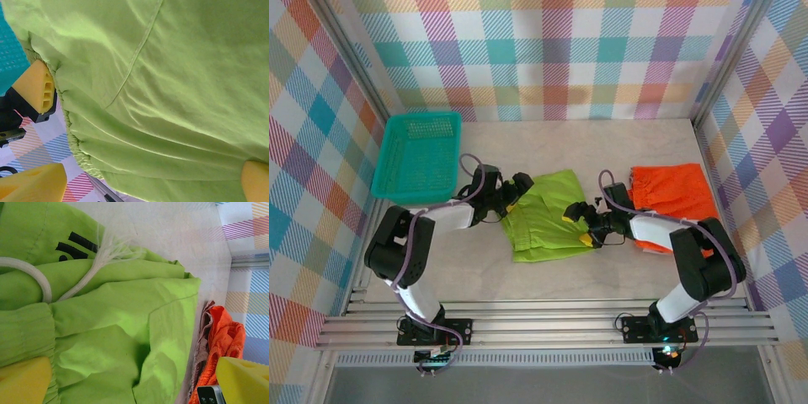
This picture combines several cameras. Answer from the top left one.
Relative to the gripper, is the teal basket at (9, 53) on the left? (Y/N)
Y
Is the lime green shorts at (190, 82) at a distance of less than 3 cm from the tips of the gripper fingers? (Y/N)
N
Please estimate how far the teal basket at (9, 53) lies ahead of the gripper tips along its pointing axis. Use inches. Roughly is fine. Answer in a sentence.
Ignoring sideways offset, the teal basket at (9, 53) is ahead of the fingertips along the tool axis by 12 in.
